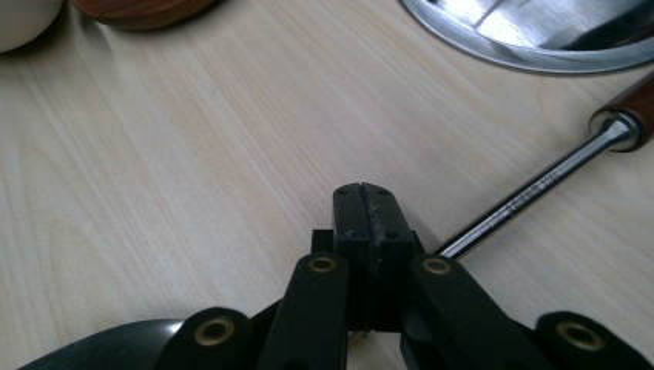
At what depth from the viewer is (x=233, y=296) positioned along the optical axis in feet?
0.362

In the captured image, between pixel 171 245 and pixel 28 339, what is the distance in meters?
0.054

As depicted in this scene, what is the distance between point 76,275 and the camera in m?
0.117

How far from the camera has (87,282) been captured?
116 millimetres

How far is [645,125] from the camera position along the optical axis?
0.105m

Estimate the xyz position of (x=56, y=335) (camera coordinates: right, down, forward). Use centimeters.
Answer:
(-9.0, 5.0, 11.1)

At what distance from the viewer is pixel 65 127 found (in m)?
0.140

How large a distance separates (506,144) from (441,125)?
0.024m

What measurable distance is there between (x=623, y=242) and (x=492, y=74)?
74 mm

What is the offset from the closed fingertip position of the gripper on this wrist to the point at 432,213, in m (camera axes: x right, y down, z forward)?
(0.028, 0.003, 0.003)

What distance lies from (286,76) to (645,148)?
0.445ft

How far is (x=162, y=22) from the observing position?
14.5cm

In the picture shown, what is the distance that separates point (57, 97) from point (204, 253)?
0.102 meters

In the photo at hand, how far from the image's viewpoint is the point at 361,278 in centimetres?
7.5

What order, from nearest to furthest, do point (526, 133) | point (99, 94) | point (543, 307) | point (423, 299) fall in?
point (423, 299) < point (543, 307) < point (526, 133) < point (99, 94)

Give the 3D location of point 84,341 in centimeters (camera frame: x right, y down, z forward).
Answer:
(-7.5, 4.8, 10.2)

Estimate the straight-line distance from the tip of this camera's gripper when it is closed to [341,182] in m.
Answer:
0.012

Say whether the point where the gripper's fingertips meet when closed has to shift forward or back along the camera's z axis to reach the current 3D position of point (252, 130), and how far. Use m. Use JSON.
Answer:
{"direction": "forward", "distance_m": 0.020}

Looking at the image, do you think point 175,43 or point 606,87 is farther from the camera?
point 175,43

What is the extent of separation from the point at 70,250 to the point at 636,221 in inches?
7.69

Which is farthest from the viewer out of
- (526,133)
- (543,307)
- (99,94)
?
(99,94)

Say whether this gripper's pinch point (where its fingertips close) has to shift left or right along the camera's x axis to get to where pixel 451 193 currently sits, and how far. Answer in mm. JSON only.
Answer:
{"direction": "right", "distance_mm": 35}

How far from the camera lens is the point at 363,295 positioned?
0.075m

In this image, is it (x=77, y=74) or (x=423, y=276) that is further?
(x=77, y=74)

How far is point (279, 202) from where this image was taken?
12.1 centimetres

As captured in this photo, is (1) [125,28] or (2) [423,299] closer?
(2) [423,299]

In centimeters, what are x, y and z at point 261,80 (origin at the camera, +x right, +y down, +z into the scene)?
(-2.7, -4.4, 14.0)
